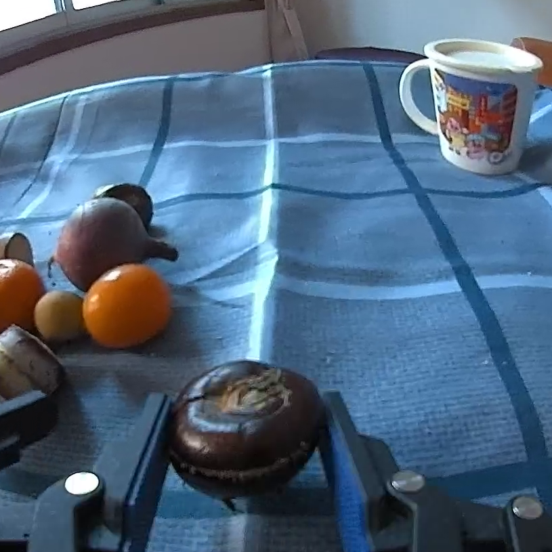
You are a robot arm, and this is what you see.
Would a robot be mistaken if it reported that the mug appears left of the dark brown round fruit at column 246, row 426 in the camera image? yes
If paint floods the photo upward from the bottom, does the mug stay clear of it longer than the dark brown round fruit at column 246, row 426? yes
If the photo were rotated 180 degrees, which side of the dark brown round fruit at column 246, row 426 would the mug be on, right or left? left
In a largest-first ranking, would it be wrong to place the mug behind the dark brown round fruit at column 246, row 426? yes
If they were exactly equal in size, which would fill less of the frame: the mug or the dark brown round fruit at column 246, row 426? the mug
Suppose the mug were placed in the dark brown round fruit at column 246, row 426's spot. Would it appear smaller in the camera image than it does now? no
